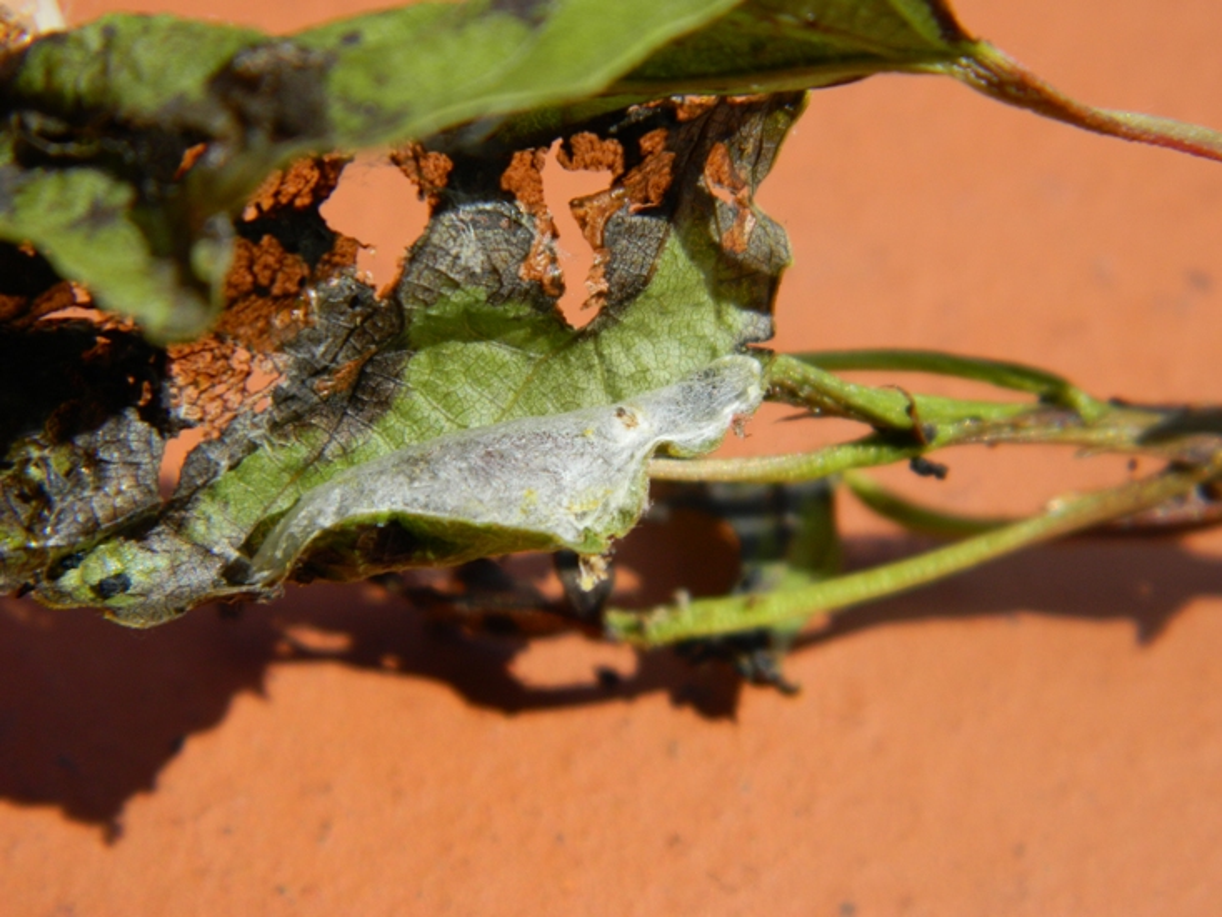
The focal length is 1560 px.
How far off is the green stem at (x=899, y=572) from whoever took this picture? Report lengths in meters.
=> Approx. 0.076 metres
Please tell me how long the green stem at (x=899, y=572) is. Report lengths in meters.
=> Approx. 0.030 metres
